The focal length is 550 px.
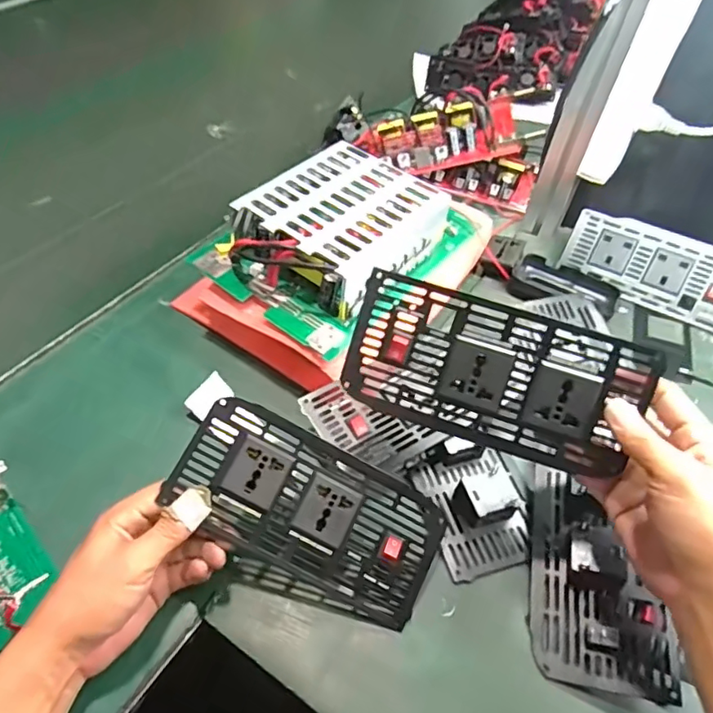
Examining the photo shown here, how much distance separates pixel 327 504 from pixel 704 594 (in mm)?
225

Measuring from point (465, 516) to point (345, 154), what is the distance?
1.220 ft

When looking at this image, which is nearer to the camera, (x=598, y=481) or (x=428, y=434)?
(x=598, y=481)

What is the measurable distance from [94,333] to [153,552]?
26.6 centimetres

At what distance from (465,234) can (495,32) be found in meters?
0.534

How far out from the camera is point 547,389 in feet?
1.151

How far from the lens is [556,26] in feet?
3.103

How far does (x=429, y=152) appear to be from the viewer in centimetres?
68.0

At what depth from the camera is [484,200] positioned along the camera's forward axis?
719 mm

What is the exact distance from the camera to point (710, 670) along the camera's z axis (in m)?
0.283

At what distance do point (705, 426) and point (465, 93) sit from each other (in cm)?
51.8

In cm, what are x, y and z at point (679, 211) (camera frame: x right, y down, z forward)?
(36.0, -16.2, 62.3)

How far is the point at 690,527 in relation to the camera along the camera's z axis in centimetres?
28.3

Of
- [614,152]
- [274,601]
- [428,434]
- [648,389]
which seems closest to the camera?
[648,389]

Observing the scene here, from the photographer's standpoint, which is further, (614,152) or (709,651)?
(614,152)

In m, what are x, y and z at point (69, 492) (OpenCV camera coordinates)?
(-0.224, 0.107, 0.418)

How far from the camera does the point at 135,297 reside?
22.01 inches

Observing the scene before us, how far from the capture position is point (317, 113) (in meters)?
0.852

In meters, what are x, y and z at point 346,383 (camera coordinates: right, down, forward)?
(-0.007, 0.019, 0.369)

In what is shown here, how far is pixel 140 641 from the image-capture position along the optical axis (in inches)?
14.17

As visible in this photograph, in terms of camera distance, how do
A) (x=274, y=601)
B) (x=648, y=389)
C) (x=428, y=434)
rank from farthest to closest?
(x=428, y=434) > (x=274, y=601) > (x=648, y=389)

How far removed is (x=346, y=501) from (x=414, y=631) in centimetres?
10.1

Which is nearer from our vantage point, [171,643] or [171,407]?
[171,643]
